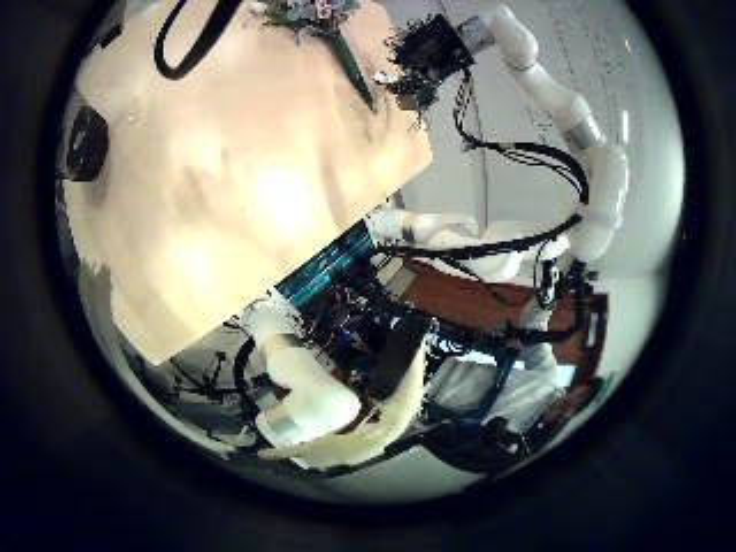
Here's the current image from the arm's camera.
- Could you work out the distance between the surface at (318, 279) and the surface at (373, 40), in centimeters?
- 80.2 centimeters
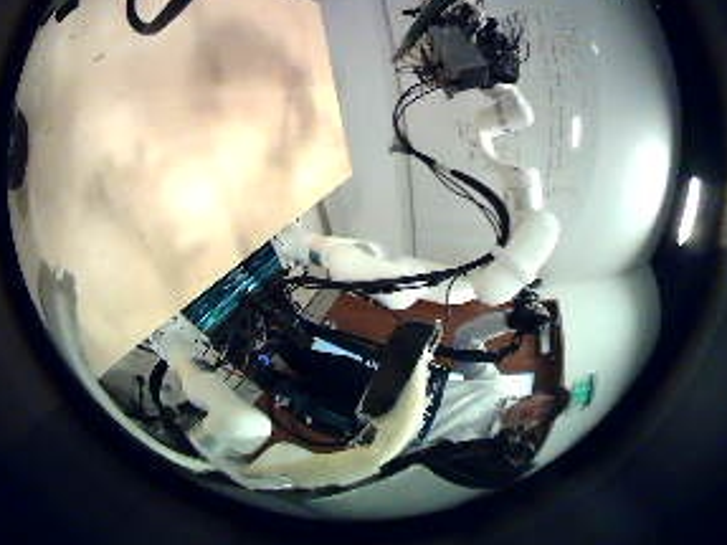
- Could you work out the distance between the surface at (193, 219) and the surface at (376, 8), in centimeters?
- 129.0 centimeters
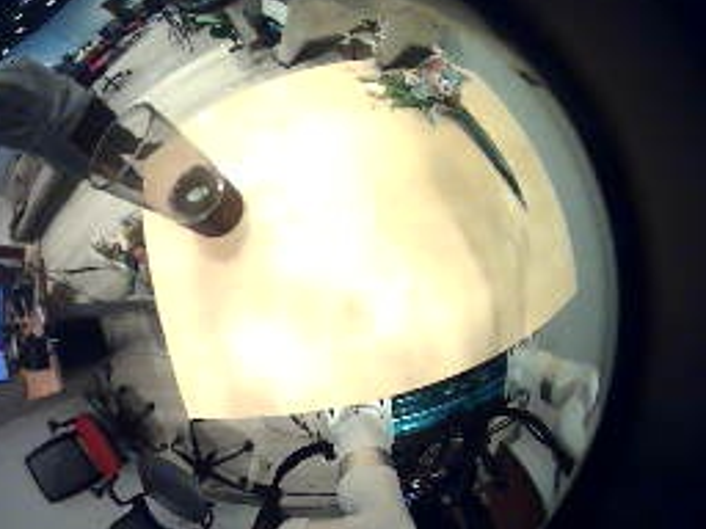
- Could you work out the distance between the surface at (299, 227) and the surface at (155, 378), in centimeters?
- 152.4 centimeters
